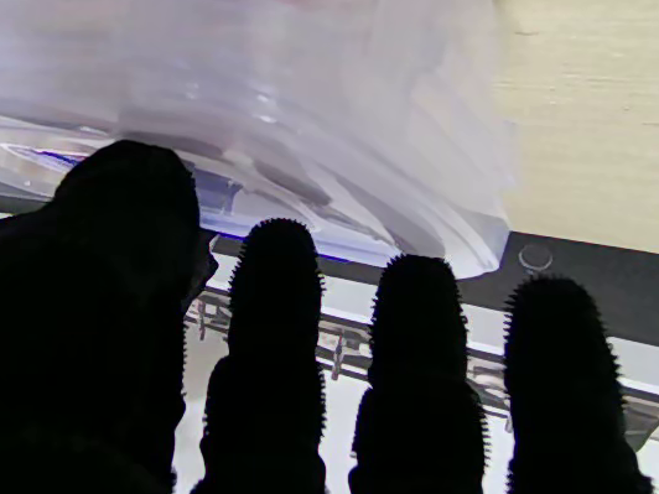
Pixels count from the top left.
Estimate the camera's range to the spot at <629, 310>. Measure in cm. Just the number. 49.1
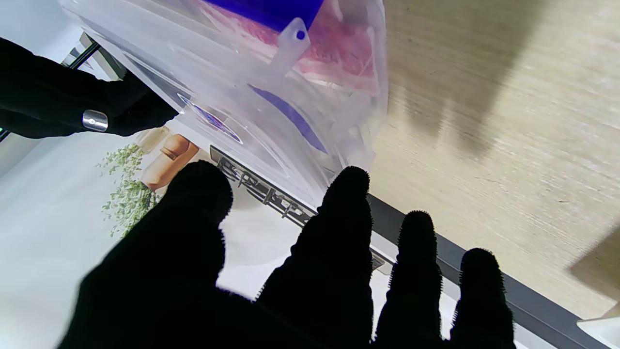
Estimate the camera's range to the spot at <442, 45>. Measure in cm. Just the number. 12.9
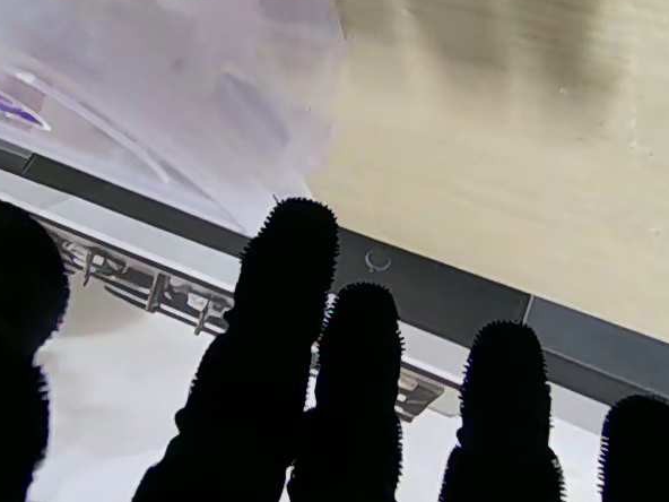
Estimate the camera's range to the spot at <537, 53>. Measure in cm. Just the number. 18.8
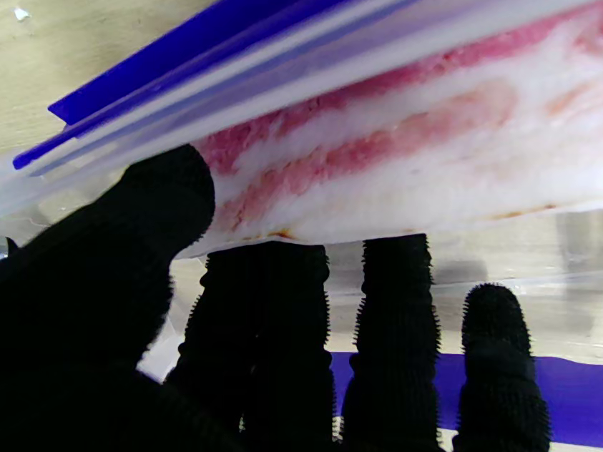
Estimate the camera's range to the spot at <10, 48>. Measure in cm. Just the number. 13.5
